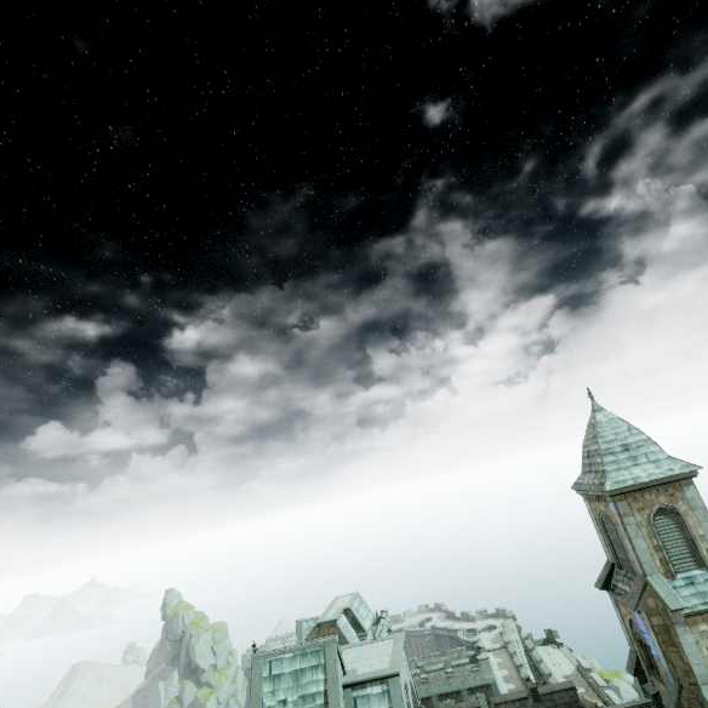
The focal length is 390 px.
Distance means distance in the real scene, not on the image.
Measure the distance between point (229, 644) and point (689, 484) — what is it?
289 feet

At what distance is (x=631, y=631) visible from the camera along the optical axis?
80.0ft

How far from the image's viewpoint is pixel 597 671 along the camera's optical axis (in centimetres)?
6234

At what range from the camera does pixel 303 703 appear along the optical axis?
23.0m

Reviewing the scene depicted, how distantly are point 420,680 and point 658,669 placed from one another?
92.0ft

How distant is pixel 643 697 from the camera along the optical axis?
78.9 ft

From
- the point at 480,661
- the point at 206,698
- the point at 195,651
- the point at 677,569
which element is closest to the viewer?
the point at 677,569

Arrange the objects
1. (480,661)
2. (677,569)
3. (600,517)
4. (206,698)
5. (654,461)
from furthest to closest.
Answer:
1. (206,698)
2. (480,661)
3. (600,517)
4. (654,461)
5. (677,569)

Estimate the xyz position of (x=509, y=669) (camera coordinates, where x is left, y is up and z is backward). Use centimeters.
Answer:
(-2062, -4179, -5116)

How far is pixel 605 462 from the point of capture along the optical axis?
81.4 ft

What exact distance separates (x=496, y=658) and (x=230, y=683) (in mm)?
50824

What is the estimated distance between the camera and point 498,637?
60805mm

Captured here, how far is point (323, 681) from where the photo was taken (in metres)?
23.4

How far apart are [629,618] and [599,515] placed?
5.96 m

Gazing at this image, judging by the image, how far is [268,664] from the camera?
2462 cm

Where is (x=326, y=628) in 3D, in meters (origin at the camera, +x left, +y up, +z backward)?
(2.88, -29.98, -42.61)

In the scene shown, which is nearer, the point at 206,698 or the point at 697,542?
the point at 697,542

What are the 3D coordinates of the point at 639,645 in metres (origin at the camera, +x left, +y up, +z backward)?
(-17.85, -18.27, -24.01)

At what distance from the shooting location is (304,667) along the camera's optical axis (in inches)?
947

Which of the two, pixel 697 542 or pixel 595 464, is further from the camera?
pixel 595 464

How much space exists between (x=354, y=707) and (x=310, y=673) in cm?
316

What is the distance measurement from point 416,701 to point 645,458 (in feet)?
78.1
